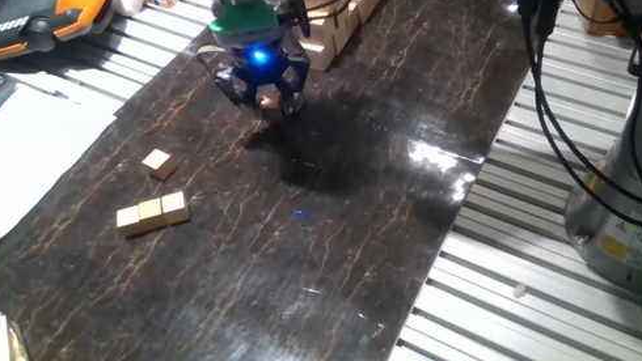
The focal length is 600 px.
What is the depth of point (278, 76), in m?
0.880
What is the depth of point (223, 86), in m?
0.872
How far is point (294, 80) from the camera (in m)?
0.924
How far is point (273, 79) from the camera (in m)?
0.875
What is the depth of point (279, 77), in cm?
88.6
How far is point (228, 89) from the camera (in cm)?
87.9
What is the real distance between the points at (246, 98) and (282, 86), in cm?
6.0
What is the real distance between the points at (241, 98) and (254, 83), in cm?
4.7
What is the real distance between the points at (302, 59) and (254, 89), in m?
0.082
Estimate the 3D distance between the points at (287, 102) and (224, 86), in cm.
10.4
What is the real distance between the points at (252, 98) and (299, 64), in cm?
9.0
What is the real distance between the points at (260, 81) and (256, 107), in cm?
5.5
